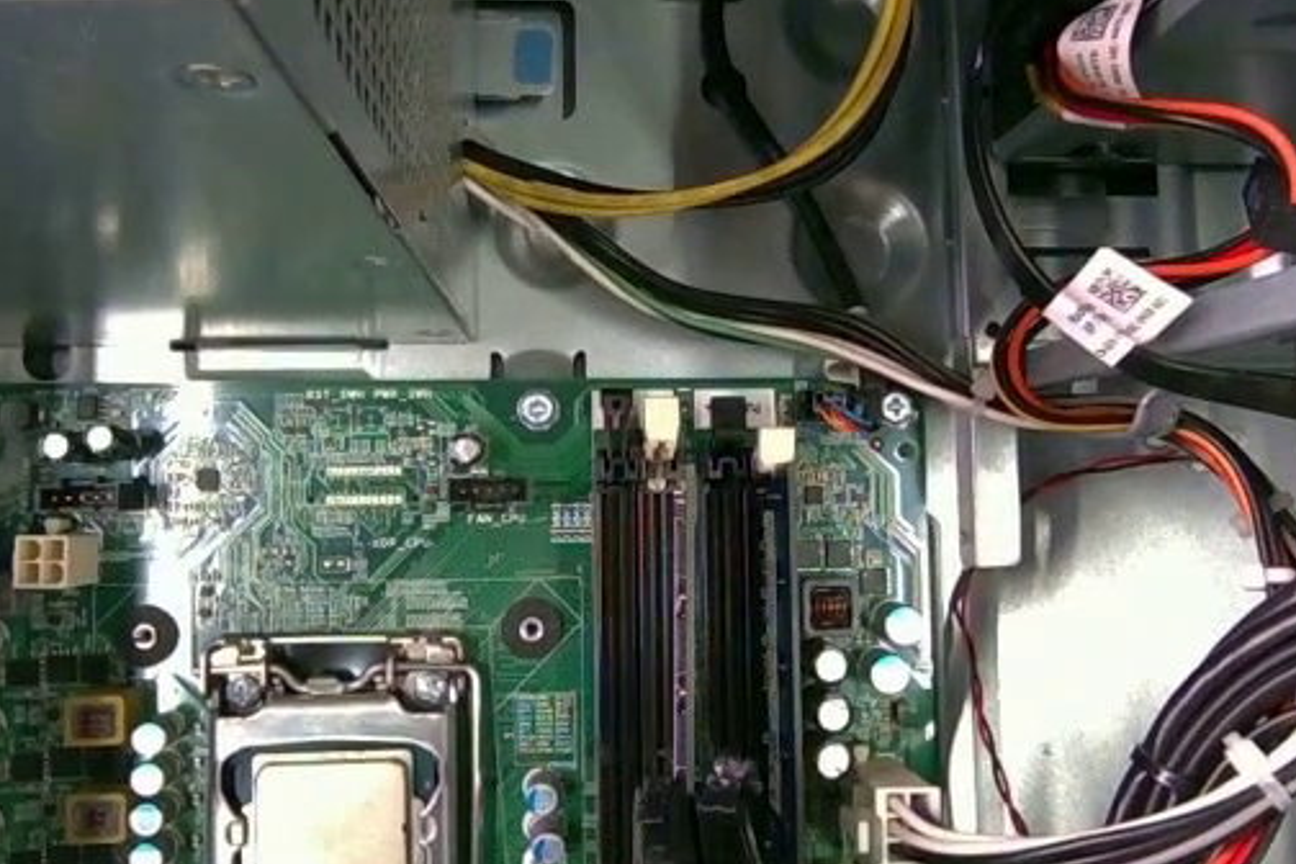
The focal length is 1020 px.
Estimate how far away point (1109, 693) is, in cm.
22.4
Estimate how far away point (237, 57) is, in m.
0.074
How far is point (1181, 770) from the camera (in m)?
0.160
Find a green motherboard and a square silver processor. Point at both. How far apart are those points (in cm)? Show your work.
Green motherboard: pixel (173, 654), depth ≈ 19.8 cm
Square silver processor: pixel (333, 811), depth ≈ 19.3 cm
Offset across the image ≈ 4.3 cm
Depth offset = 19.8 − 19.3 = 0.5 cm
Straight-line distance = √(offset across the image² + depth offset²) = √(4.3² + 0.5²) = 4.3 cm
